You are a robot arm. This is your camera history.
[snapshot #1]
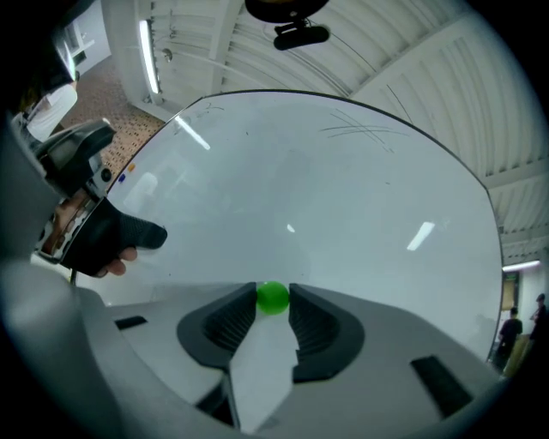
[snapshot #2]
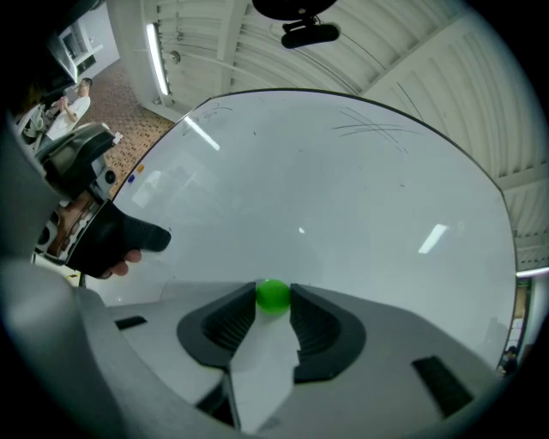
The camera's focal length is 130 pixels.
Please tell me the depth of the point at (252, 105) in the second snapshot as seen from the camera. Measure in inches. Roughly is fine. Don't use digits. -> twelve inches
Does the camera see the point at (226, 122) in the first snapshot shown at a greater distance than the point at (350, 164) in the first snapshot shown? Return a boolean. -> true
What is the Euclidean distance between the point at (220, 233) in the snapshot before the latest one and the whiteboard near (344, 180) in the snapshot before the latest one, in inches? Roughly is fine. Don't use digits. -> seven inches
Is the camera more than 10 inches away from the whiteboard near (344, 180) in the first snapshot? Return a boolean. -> false
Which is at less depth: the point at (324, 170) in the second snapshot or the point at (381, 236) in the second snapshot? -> the point at (381, 236) in the second snapshot
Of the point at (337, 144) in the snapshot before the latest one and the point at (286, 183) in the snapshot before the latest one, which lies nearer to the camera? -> the point at (286, 183) in the snapshot before the latest one
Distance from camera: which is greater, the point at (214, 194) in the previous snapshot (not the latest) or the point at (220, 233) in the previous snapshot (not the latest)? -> the point at (214, 194) in the previous snapshot (not the latest)
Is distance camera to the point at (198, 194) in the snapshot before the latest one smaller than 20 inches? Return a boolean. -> true
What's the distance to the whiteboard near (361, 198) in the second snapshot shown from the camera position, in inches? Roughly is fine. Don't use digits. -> six inches
